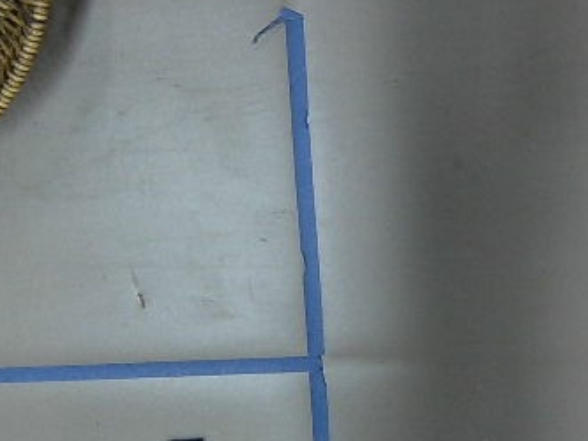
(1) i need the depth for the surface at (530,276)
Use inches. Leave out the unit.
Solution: 17.9
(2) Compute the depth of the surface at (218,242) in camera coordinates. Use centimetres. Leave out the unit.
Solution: 47.3
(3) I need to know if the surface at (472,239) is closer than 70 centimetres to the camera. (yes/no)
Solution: yes
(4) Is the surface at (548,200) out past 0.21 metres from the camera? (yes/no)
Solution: yes
